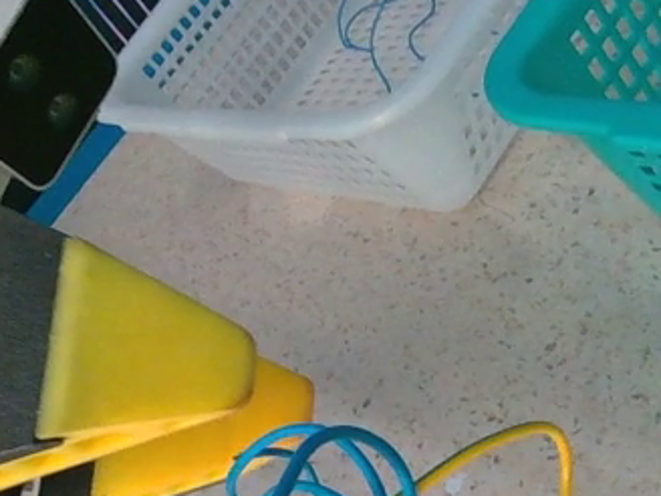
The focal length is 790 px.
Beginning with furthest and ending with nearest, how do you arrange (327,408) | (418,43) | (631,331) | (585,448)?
(418,43), (327,408), (631,331), (585,448)

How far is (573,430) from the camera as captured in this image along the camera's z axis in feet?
1.024

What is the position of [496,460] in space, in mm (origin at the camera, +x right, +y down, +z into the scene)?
(66, 86, 320)

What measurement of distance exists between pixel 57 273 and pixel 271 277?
0.335m

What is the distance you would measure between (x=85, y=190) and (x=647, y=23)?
0.462 meters

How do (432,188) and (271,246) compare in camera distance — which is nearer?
(432,188)

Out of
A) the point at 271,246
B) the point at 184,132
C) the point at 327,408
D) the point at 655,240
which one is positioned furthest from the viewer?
the point at 271,246

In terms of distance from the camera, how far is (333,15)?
58.4cm

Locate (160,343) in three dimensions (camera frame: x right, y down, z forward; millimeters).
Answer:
(-29, 16, 131)

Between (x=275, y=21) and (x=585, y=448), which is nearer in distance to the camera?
(x=585, y=448)

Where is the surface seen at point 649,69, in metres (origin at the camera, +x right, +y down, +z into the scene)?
(0.124, -0.069, 0.338)

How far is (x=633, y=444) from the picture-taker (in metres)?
0.298

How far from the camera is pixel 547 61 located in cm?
30.5

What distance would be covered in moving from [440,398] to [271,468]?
0.290 feet

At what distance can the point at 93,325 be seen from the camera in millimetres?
126

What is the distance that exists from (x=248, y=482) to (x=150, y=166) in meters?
0.327

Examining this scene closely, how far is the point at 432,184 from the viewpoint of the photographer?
1.274 feet

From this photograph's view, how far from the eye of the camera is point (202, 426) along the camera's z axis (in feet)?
0.609

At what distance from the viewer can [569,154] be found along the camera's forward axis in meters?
0.407

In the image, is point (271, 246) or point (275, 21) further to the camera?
point (275, 21)

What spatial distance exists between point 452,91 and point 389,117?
0.040 metres

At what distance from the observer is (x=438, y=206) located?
41.2 cm

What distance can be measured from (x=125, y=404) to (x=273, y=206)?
383 millimetres
